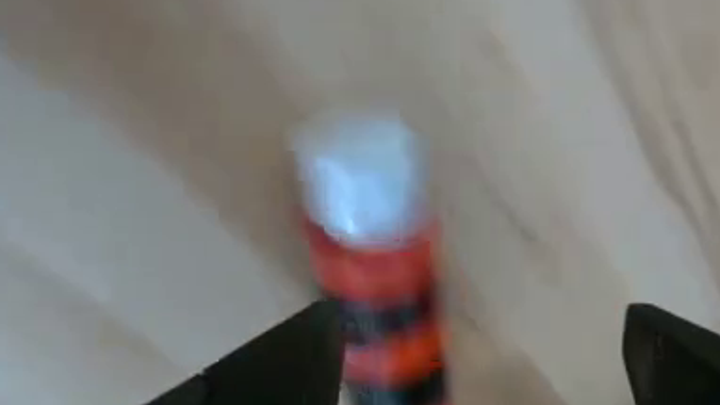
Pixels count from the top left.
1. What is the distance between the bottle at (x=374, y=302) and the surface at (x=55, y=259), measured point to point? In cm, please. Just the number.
8.5
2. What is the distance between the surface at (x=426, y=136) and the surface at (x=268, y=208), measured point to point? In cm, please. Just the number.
4.8
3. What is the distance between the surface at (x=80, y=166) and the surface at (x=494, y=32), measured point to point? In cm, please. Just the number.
10.9
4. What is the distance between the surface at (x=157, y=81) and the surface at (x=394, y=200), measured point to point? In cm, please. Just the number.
6.3
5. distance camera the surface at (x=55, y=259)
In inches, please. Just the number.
6.8
